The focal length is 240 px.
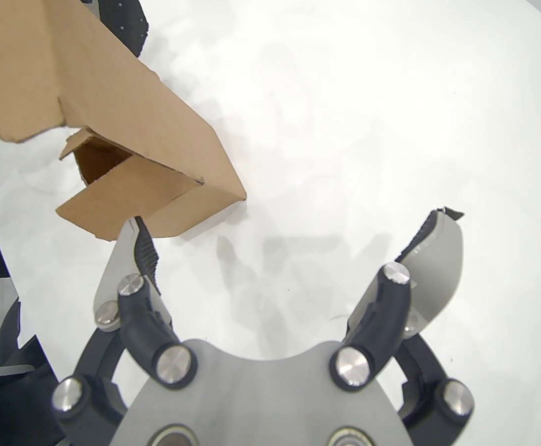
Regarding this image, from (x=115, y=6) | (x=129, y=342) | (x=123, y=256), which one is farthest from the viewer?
(x=115, y=6)

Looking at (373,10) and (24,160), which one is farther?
(24,160)

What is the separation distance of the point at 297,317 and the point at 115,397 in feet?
0.487

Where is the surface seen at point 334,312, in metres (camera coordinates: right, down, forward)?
(0.051, 0.071, 0.196)

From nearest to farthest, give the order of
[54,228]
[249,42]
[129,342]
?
[129,342], [249,42], [54,228]

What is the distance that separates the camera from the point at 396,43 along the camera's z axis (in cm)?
18.2

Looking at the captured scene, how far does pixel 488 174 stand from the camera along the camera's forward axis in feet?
0.550

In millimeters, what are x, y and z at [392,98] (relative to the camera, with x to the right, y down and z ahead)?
(101, -104, 184)

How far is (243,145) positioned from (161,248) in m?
0.127

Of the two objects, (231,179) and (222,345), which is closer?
(231,179)

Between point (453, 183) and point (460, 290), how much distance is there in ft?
0.267

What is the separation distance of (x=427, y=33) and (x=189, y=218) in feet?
0.841

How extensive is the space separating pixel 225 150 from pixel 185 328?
169mm

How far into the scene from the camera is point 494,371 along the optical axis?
0.547 feet

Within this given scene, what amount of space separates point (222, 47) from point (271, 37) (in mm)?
51

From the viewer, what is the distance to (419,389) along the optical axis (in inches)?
2.97

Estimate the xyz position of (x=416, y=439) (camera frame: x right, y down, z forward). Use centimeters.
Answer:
(3.7, 5.5, 5.9)

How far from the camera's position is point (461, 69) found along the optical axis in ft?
0.559

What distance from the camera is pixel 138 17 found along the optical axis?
182 mm

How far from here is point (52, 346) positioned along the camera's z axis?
0.878ft

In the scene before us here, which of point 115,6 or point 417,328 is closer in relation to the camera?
point 417,328

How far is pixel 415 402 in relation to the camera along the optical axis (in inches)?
2.87

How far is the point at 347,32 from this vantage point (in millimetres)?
192
